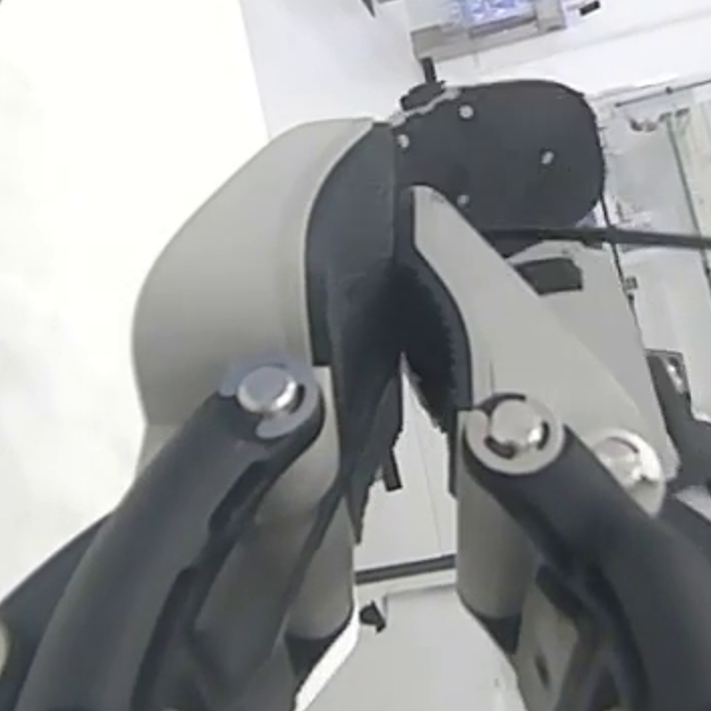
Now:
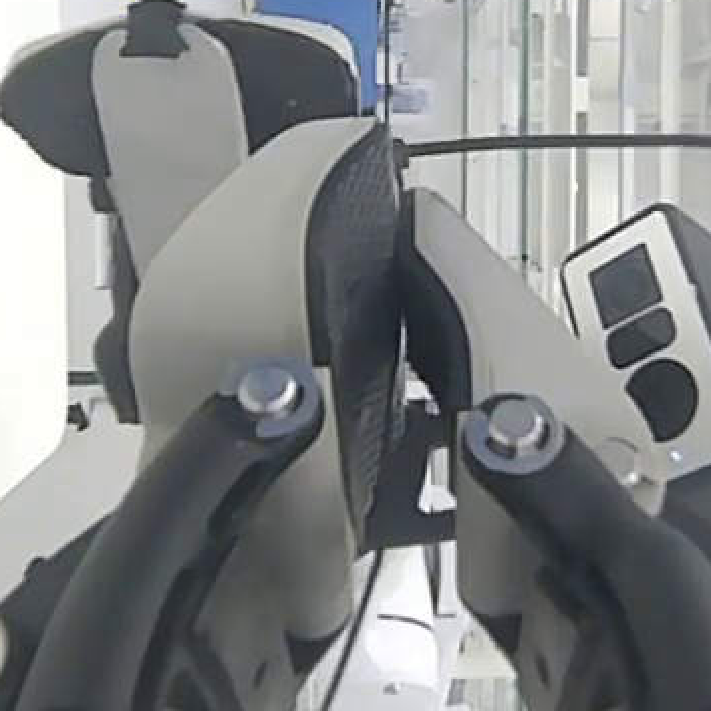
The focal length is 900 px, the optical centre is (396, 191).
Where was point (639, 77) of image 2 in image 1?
out of view
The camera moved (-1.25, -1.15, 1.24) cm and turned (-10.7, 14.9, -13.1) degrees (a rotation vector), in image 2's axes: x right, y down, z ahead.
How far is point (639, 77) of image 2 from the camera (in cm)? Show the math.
Match in image 1: out of view, so can't triangulate
Estimated depth: about 527.8 cm
